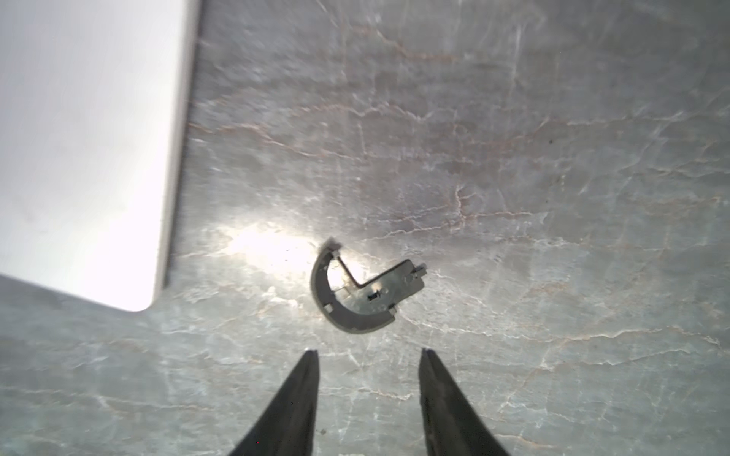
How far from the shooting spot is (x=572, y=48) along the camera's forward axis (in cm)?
10.9

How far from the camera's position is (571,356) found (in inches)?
6.35

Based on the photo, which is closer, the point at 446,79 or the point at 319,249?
the point at 446,79

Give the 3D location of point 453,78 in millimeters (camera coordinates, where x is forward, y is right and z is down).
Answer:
(111, 38, -58)

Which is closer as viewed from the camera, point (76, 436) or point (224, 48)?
point (224, 48)

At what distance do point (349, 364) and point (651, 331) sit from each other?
0.612ft

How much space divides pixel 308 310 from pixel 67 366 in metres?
0.151

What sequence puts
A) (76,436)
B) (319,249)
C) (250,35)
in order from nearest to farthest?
(250,35) < (319,249) < (76,436)

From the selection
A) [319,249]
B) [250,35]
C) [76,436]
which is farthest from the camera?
[76,436]

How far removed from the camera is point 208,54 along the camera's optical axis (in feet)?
0.348

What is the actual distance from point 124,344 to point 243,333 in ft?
0.231

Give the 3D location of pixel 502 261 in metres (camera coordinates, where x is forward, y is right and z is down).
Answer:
(0.139, 0.073, 0.020)

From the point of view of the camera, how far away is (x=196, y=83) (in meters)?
0.109

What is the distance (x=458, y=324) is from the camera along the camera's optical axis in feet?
0.496

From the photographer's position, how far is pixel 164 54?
96 millimetres

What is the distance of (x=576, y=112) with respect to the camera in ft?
0.382

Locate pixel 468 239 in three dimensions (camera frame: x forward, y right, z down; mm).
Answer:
(135, 53, 9)

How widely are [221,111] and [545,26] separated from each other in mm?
142

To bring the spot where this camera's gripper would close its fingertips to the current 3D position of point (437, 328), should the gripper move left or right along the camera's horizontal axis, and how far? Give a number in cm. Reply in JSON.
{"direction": "right", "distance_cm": 4.1}

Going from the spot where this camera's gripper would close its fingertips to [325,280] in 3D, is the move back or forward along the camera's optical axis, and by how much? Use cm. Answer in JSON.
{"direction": "forward", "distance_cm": 4.5}

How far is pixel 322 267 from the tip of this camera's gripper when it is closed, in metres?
0.056

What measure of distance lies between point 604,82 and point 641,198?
0.061m

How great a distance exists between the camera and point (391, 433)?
178mm

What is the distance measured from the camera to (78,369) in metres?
0.154

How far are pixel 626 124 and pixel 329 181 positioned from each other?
14.1 centimetres

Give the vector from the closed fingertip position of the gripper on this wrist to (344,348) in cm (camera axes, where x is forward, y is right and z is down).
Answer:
(5.9, -1.4, 2.1)

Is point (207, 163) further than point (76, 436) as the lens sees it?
No
